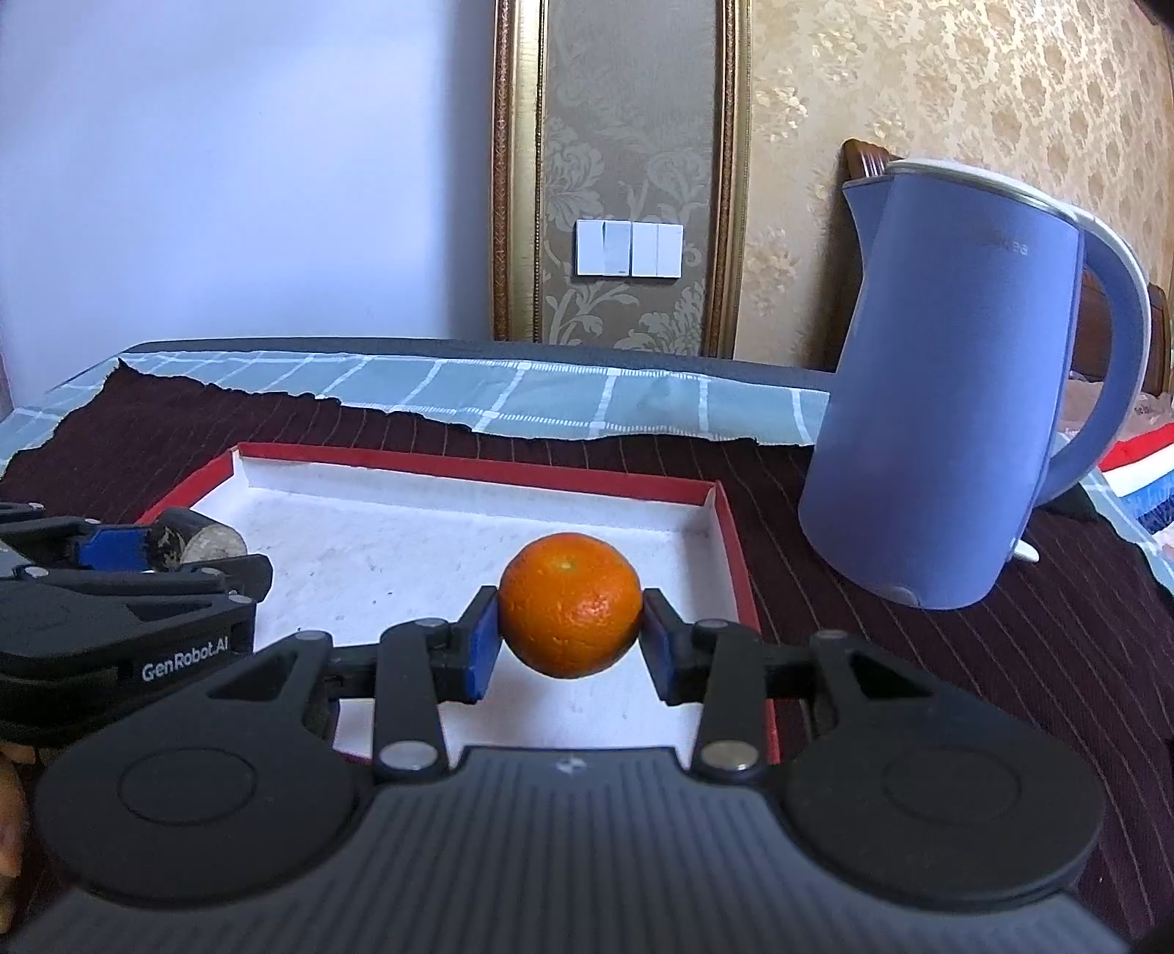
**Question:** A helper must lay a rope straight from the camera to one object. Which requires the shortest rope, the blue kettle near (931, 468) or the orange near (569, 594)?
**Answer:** the orange

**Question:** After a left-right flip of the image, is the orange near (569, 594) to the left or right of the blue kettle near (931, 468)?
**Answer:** right

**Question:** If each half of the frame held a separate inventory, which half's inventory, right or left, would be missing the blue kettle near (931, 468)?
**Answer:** left

